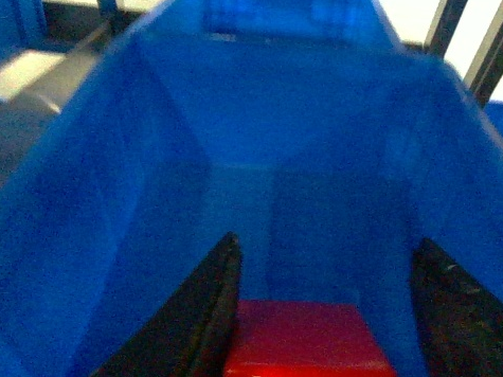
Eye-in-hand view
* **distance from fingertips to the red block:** 1.1 inches
